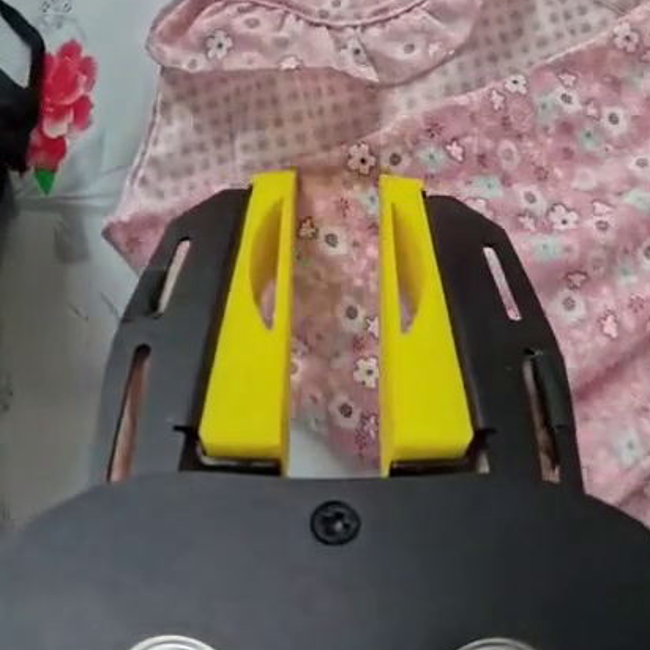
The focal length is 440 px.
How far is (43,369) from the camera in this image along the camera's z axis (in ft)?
0.719

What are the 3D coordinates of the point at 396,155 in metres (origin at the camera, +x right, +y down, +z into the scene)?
(0.027, -0.062, 0.155)

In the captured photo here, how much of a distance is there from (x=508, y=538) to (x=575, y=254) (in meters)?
0.128

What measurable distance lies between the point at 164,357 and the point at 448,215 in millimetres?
70

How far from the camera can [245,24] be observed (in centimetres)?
13.9

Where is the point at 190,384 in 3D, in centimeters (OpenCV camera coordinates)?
(-2.2, 1.1, 7.5)

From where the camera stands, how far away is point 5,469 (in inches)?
9.42

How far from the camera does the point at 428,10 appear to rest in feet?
0.470

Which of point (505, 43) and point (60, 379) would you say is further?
point (60, 379)

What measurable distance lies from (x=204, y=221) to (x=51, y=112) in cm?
17.8

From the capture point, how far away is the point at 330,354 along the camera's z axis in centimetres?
17.3

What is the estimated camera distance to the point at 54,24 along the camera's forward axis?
0.191 metres

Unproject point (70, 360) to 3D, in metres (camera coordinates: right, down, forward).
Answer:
(-0.129, 0.025, 0.214)

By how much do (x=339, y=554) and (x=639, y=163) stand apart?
17.0 centimetres

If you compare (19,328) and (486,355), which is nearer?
(486,355)

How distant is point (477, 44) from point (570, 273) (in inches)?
3.76

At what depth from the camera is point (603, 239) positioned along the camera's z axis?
14.5 cm

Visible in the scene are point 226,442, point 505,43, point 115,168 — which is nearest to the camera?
point 226,442

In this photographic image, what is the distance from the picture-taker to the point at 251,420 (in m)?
0.072

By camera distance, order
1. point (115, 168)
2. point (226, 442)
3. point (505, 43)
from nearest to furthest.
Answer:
1. point (226, 442)
2. point (505, 43)
3. point (115, 168)

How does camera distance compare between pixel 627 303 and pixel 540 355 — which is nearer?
pixel 540 355

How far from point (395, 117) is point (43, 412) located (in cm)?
23.4

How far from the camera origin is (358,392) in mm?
175
